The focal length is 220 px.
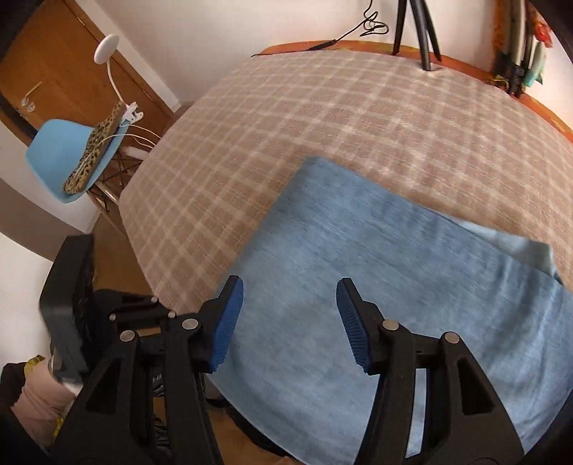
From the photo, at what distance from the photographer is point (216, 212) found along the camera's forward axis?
0.887ft

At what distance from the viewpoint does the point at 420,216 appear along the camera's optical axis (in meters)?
0.16

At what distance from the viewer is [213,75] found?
778 mm

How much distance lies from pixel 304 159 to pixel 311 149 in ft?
0.06

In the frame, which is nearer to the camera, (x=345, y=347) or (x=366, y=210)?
(x=345, y=347)

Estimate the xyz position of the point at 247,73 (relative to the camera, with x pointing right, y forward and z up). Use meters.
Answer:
(-0.087, 0.423, 0.359)

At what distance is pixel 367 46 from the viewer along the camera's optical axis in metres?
0.31

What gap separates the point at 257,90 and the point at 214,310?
403 mm

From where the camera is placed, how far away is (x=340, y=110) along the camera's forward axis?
261 millimetres

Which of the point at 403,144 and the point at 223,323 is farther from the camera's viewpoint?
the point at 403,144

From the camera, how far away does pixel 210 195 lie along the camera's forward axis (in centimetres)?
28.7

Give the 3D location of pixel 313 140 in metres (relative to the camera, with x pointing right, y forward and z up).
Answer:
(0.035, 0.254, 0.106)

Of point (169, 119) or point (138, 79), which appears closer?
point (138, 79)

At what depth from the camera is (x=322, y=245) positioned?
185 mm

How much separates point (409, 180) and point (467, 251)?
9.3 cm

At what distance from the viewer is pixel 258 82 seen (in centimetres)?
37.8

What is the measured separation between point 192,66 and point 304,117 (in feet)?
3.01
